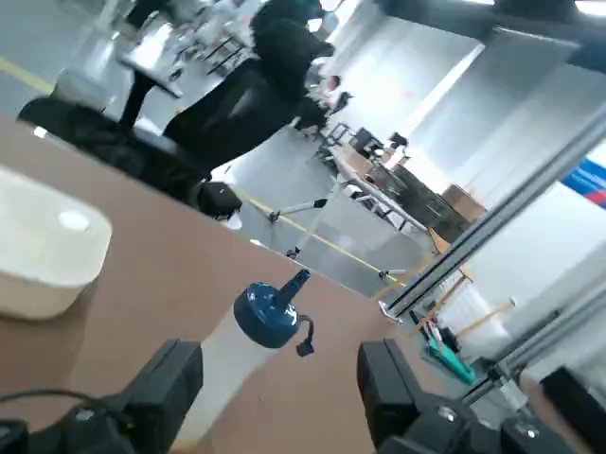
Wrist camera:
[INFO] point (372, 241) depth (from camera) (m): 2.83
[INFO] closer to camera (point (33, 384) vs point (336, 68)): point (33, 384)
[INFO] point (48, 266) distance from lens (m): 0.30
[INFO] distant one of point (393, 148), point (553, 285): point (393, 148)
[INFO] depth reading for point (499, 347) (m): 3.49
